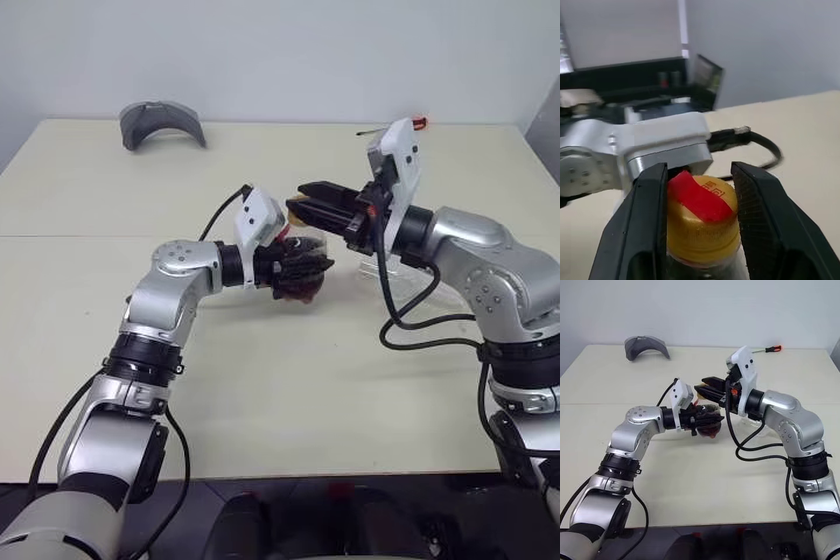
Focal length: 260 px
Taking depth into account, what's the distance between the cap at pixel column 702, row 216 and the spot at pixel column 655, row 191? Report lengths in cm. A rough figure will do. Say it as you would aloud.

two centimetres

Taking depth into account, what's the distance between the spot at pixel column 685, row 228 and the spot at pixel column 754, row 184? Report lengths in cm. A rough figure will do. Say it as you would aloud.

three centimetres

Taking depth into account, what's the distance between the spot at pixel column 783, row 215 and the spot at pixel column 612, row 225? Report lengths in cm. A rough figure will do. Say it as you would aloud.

four centimetres

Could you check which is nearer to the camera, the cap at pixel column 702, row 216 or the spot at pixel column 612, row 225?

the spot at pixel column 612, row 225

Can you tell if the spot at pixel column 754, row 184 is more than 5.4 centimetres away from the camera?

yep

